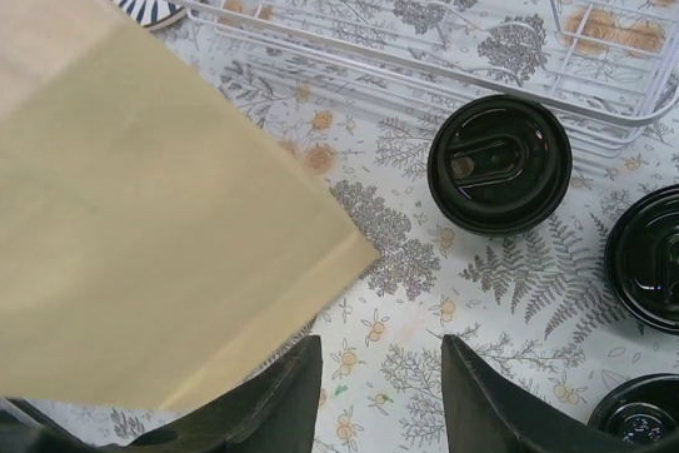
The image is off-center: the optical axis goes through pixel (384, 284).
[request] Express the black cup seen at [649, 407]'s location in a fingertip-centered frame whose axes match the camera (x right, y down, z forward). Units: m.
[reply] (0.180, 0.063, 0.179)
